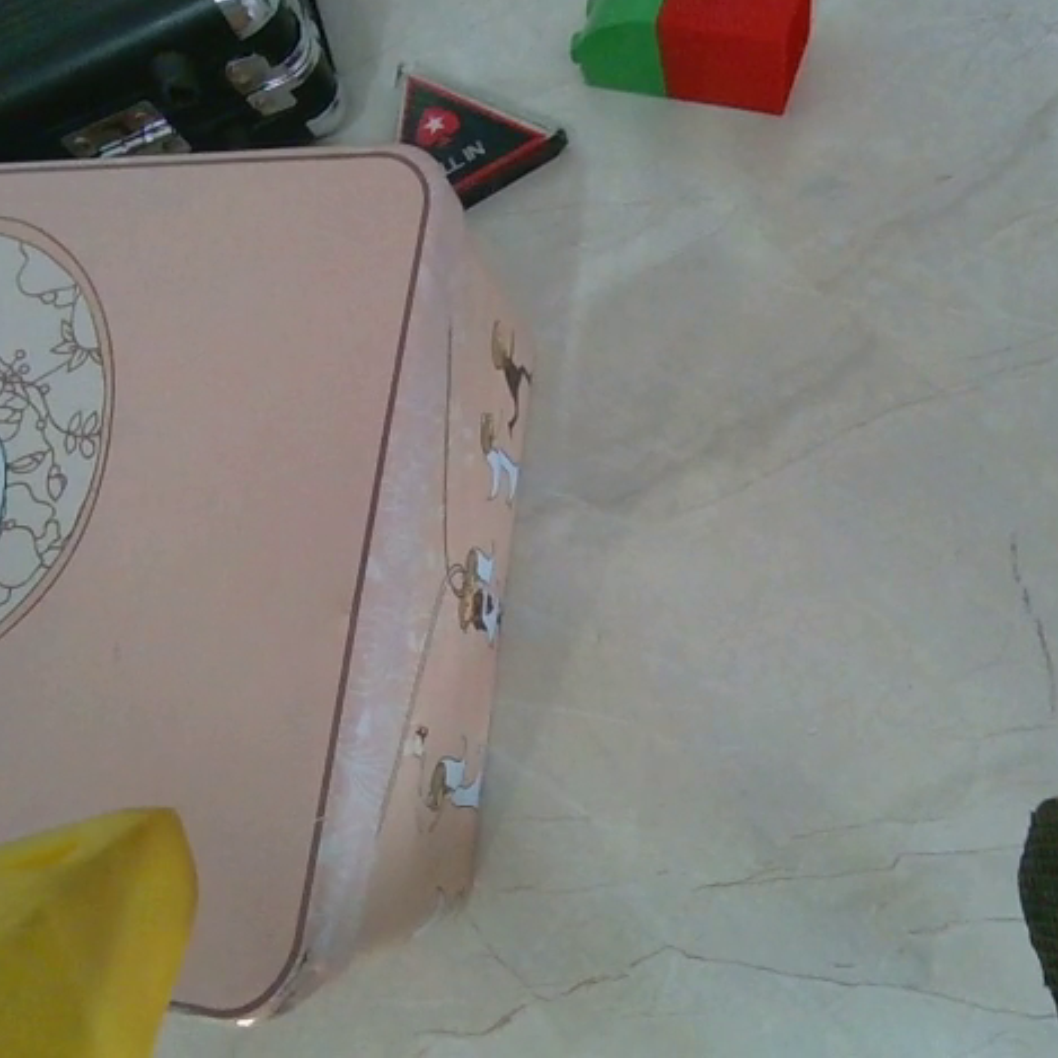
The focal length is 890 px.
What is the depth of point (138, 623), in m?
0.177
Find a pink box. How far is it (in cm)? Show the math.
Position in the image: (179, 540)
Edge pixels: (208, 156), (208, 1014)
Span in pixels = 1014 - 156 = 858 px
Actual span ≈ 17.9 cm
Distance from the camera = focal length * actual span / span in pixels = 890 * 17.9 / 858 = 18.6 cm
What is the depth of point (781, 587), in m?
0.239
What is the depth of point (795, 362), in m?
0.255
